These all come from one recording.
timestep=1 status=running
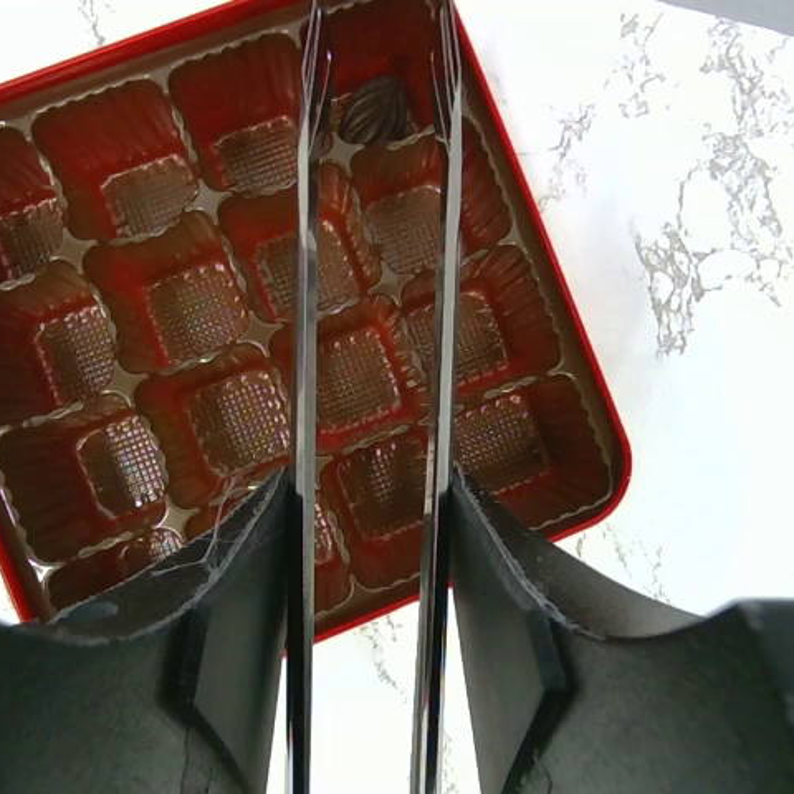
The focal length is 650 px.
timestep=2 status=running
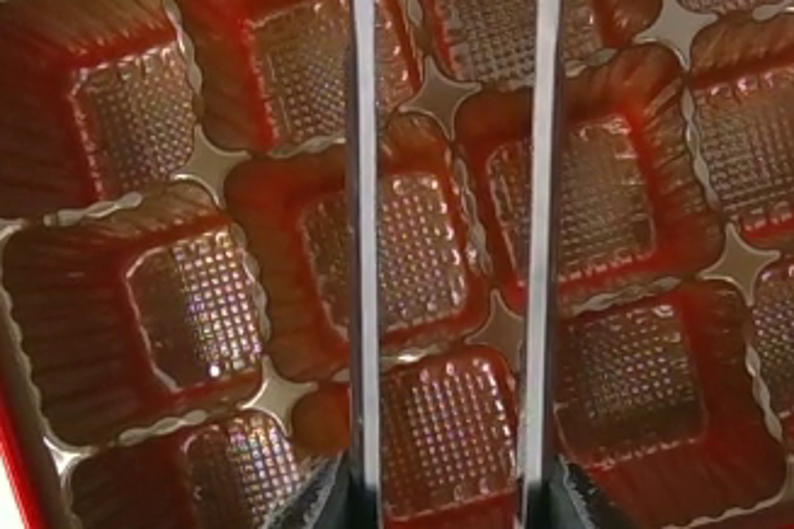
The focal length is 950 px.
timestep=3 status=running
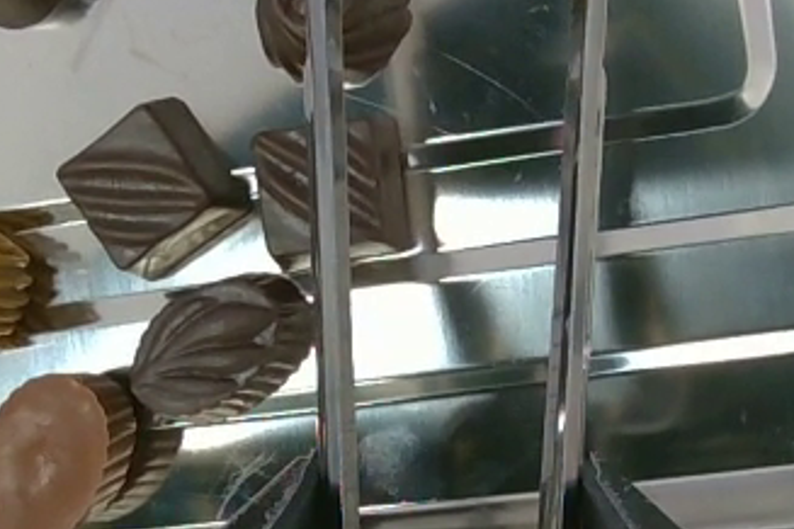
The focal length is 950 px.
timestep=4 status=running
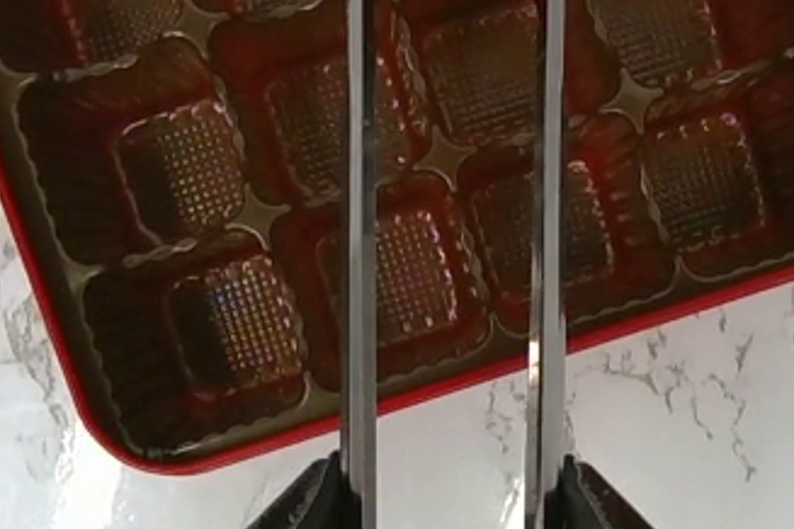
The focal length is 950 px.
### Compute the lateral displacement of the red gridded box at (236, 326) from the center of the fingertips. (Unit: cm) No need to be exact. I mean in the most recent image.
Left: 6cm.

